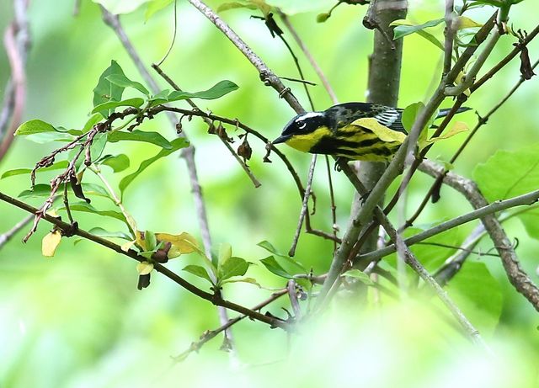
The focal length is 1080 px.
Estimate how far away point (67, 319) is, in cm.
70.7
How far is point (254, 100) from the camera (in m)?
0.80
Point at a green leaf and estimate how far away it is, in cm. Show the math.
Position in the image: (47, 191)
Edges: (18, 194), (106, 190)
Size in the image = sqrt((106 - 18)**2 + (194 - 190)**2) = 88 px
Physical size ~ 4.2 cm
Depth = focal length * physical size / size in the image = 1080 * 4.2 / 88 = 51.5 cm
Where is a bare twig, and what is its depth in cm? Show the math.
Position in the image: (184, 152)
Edges: (104, 8), (232, 357)
Size in the image = sqrt((232 - 104)**2 + (357 - 8)**2) = 372 px
Physical size ~ 24.0 cm
Depth = focal length * physical size / size in the image = 1080 * 24.0 / 372 = 69.7 cm
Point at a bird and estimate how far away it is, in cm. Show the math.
Position in the image: (349, 131)
Edges: (272, 141), (467, 109)
Size in the image = sqrt((467 - 272)**2 + (141 - 109)**2) = 198 px
Physical size ~ 12.2 cm
Depth = focal length * physical size / size in the image = 1080 * 12.2 / 198 = 66.5 cm
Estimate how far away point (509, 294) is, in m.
0.67
